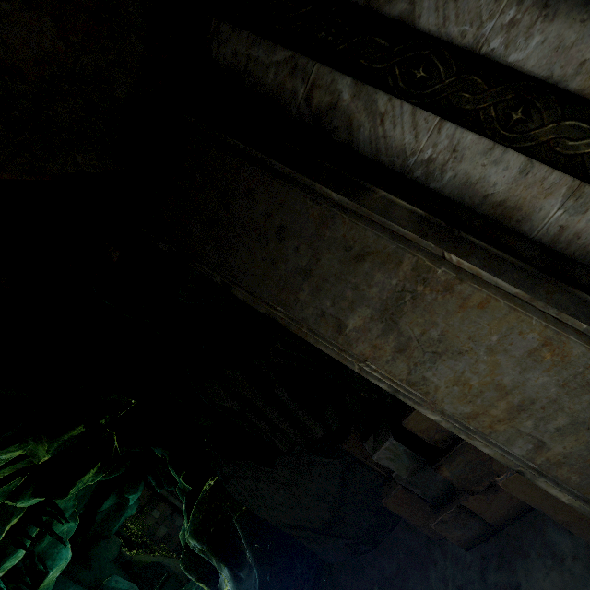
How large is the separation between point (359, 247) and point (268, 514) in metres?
5.16

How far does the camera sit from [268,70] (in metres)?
1.13

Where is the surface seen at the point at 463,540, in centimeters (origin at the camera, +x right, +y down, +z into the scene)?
(148, 216, 259)

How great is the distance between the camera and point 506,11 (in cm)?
85

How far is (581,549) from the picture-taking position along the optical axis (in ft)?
6.35

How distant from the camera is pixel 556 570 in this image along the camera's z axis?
201 cm

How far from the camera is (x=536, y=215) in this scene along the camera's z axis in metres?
0.98

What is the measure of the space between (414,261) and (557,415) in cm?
73

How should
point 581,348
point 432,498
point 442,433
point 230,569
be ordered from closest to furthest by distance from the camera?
1. point 581,348
2. point 442,433
3. point 432,498
4. point 230,569

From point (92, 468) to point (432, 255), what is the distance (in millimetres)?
15521

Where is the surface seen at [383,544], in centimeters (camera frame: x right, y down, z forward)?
(117, 328, 388)

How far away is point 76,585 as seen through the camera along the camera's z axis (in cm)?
1766

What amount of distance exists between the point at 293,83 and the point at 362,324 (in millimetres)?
959

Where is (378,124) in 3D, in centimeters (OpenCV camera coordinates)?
(30, -61, 106)

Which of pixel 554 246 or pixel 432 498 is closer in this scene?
pixel 554 246

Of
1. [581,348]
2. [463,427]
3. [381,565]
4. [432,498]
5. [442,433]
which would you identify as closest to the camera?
[581,348]

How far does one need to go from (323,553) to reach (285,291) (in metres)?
5.31

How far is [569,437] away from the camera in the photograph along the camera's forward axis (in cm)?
104

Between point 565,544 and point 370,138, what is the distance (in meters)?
2.94

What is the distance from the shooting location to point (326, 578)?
4.68 metres

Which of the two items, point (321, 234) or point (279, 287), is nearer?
point (321, 234)

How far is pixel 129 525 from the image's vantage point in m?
26.7

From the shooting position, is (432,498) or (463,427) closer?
(463,427)
